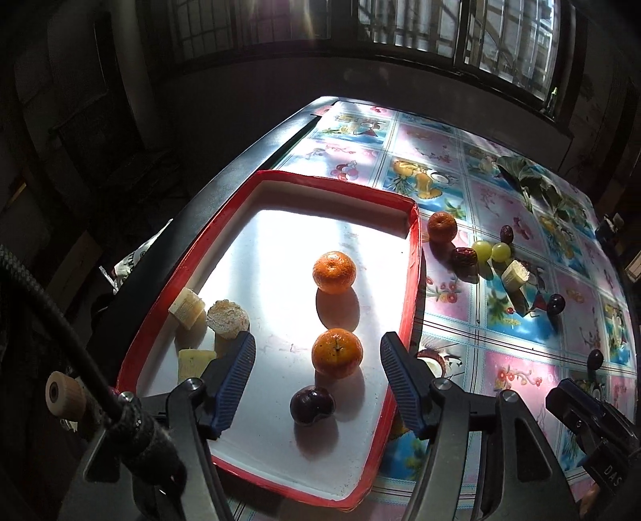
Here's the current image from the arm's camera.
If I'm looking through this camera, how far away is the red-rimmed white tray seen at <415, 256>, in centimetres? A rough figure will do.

approx. 22cm

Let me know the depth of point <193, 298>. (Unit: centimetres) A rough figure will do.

approx. 19cm

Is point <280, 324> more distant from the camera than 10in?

no

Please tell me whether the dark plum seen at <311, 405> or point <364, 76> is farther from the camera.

point <364, 76>

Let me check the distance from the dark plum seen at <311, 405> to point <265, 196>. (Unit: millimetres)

approx. 247mm

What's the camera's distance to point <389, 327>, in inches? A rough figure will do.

approx. 8in

